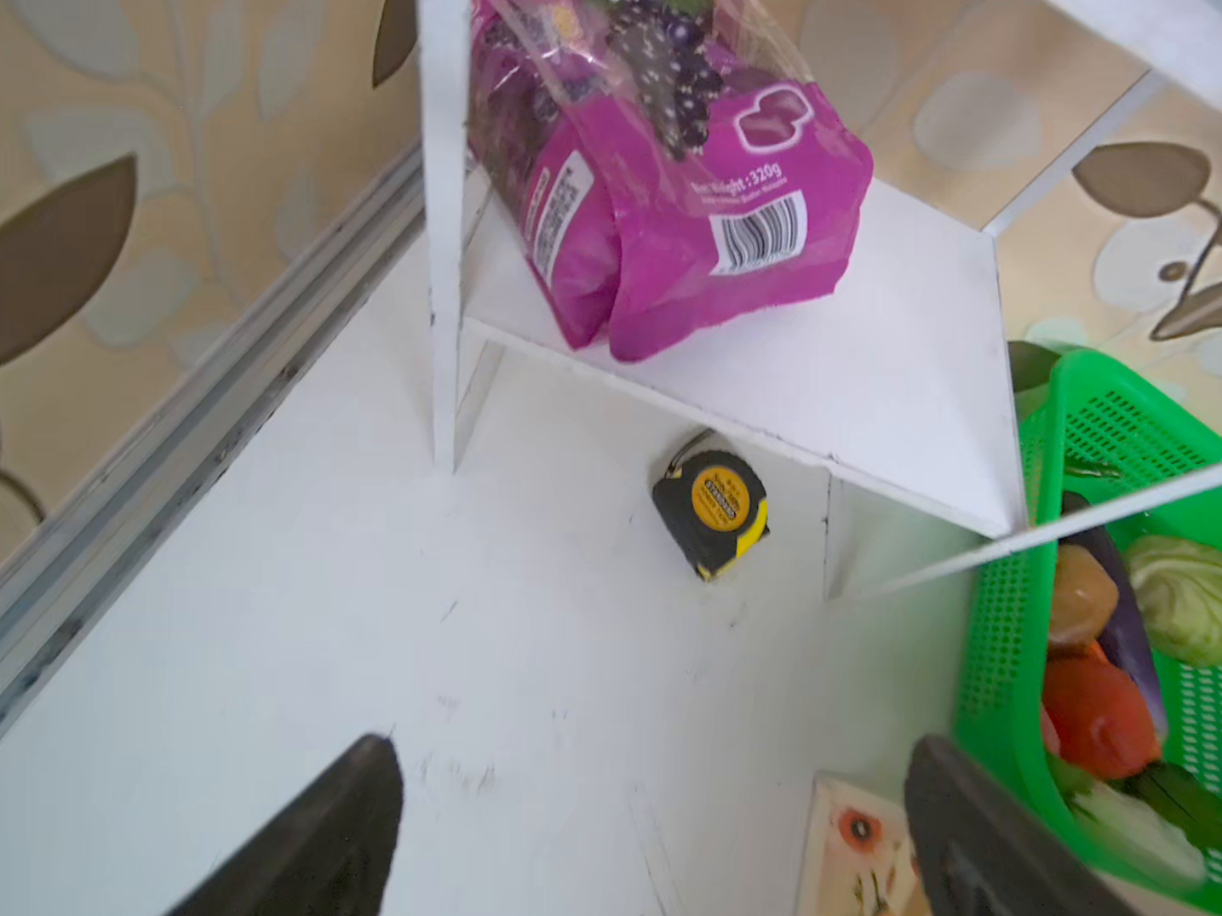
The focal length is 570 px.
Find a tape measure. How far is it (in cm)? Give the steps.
Pixel: (706, 495)
Endpoints: (673, 458), (747, 549)
Apparent size = √((747 - 673)² + (549 - 458)²) = 117 px
Actual size ≈ 7.5 cm
Depth = focal length · actual size / apparent size = 570 · 7.5 / 117 = 36.5 cm
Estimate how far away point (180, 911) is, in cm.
6.1
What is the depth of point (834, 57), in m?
0.390
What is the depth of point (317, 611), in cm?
30.7
